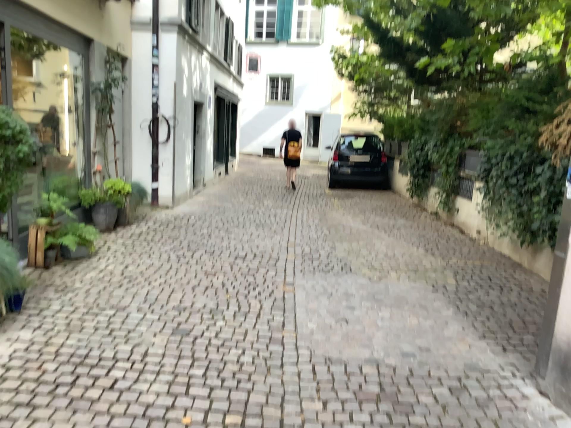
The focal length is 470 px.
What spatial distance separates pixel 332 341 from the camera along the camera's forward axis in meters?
3.32

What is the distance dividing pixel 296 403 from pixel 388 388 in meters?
0.57

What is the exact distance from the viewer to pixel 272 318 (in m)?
3.65

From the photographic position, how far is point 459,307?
410 cm

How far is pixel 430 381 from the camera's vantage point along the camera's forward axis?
2828 mm

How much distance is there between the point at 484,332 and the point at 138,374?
98.9 inches

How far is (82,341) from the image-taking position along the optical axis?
3020 millimetres

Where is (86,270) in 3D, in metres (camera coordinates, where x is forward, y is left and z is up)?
(4.45, 1.82, -0.52)

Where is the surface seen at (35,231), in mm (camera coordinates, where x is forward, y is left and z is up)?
(4332, 2246, -161)

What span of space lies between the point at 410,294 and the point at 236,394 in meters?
2.33

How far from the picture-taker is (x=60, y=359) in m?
2.78

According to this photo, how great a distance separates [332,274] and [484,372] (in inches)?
83.5

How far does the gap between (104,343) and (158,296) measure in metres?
0.92

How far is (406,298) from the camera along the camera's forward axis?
4.27 m

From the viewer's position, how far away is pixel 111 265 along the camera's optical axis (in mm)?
4645

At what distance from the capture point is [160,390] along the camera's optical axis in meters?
2.55

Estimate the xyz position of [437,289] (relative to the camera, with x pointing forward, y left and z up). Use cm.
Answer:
(457, -151, -73)
